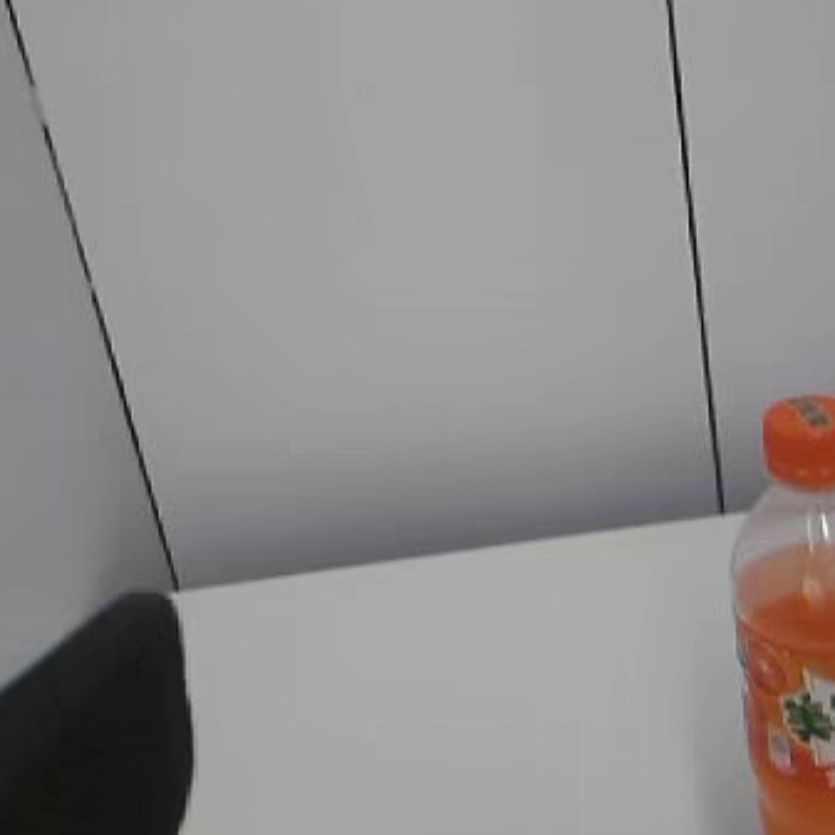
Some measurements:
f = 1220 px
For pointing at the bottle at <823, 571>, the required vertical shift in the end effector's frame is down.
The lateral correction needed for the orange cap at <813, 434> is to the right.
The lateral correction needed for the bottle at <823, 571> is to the right.
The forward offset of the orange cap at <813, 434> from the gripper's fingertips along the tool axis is 23.7 centimetres.
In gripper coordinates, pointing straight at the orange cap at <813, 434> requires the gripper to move down.
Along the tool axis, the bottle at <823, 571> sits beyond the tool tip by 22.8 centimetres.
